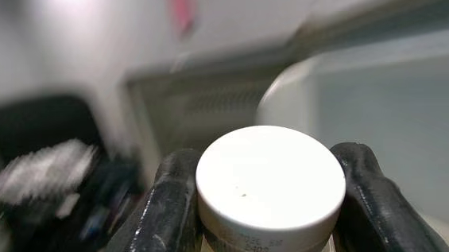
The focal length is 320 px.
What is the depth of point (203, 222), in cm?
7.4
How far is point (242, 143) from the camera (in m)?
0.087
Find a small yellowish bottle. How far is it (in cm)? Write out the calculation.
Location: (271, 183)
Endpoints: (204, 232), (329, 236)
Span in pixels = √((329 - 204)² + (236 - 232)²) = 125 px
True span ≈ 2.9 cm
Depth = focal length · true span / span in pixels = 320 · 2.9 / 125 = 7.4 cm
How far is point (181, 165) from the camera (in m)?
0.082
